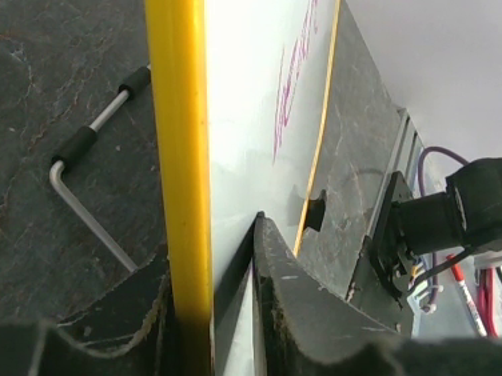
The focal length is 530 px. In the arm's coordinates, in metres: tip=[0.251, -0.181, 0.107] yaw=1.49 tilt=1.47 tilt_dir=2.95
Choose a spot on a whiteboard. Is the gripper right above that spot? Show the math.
Whiteboard: pixel (261, 15)
Spot straight below the gripper: (19, 303)
Offset right in the image ≈ -0.042 m, ignoring height (the point only appears right of the landing spot because of the viewpoint)
Offset up in the image ≈ 0.021 m
Image right, in the arm's axes = (cos(yaw), sin(yaw)) = (cos(1.49), sin(1.49)) = (0.081, 0.997)
Image up, in the arm's axes = (-sin(yaw), cos(yaw)) = (-0.997, 0.081)
Move = offset right × image right + offset up × image up = -0.042 × (0.081, 0.997) + 0.021 × (-0.997, 0.081) = (-0.024, -0.040) m
Target = tip + move = (0.251, -0.181) + (-0.024, -0.040) = (0.227, -0.221) m
Distance to move = √((-0.024)² + (-0.040)²) = 0.047 m
Lined up (within 0.02 m)? 0.047 ≥ 0.02, so no
